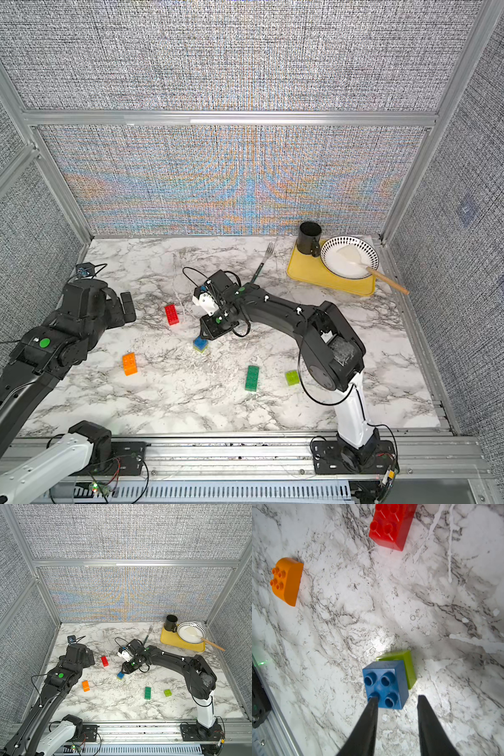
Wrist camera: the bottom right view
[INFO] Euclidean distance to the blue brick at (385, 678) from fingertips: 2.3 centimetres.
